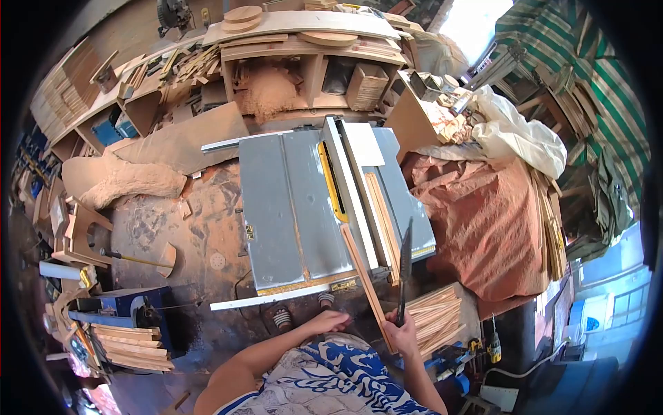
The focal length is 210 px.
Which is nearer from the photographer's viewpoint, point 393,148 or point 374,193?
point 374,193

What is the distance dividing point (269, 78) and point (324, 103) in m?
0.555

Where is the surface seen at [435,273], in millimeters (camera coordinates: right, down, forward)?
(727, 400, 1359)

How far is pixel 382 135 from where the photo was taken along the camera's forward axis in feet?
2.917

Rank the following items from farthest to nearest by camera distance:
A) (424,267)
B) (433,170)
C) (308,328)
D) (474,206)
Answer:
(424,267), (433,170), (474,206), (308,328)

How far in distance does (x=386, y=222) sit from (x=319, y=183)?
10.62 inches

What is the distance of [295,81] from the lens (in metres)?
1.599

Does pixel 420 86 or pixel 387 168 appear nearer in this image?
pixel 387 168

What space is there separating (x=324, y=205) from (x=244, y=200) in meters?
0.272

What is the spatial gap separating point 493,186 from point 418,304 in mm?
749

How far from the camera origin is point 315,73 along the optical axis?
4.299 ft

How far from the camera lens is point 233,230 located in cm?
151.2

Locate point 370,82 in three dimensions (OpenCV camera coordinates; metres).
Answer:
(0.293, -1.069, 1.413)

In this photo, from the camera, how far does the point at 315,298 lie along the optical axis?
4.826ft

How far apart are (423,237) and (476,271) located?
0.615m

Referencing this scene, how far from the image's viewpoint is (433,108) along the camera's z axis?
1114mm

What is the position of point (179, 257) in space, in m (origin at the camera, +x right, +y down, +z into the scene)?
(-1.249, 0.324, 1.360)

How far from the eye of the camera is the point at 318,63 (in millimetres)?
1199

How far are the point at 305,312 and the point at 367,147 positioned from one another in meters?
1.181

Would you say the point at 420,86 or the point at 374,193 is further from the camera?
the point at 420,86

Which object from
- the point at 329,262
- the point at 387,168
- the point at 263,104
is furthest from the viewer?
the point at 263,104

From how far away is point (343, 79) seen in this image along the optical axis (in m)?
1.607

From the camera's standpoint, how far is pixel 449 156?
1.037 m
